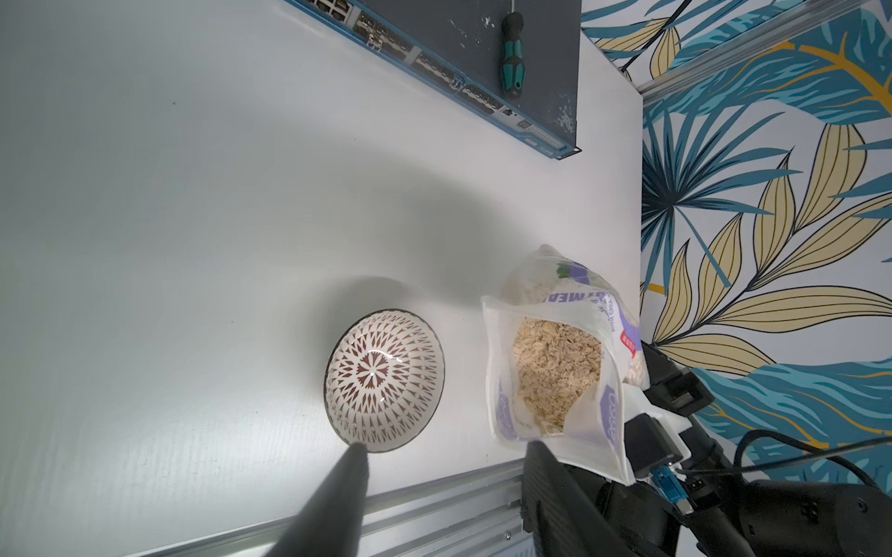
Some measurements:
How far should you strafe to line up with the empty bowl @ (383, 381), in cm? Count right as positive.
-6.1
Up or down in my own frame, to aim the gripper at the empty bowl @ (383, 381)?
down
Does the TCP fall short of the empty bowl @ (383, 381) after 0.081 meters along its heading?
yes
